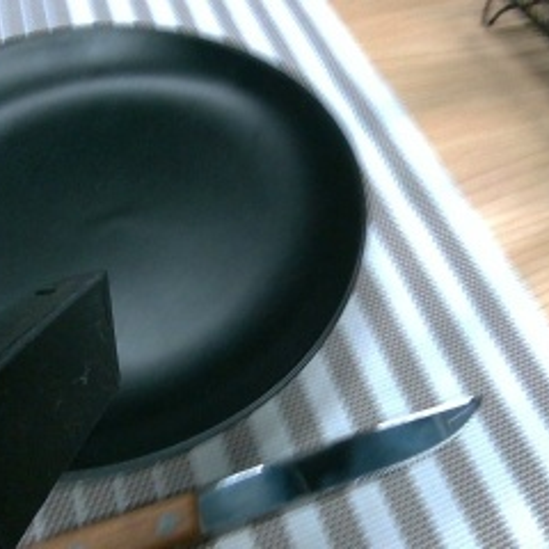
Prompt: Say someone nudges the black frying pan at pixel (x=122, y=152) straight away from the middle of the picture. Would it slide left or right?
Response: left

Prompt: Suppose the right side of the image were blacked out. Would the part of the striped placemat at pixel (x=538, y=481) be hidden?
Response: yes

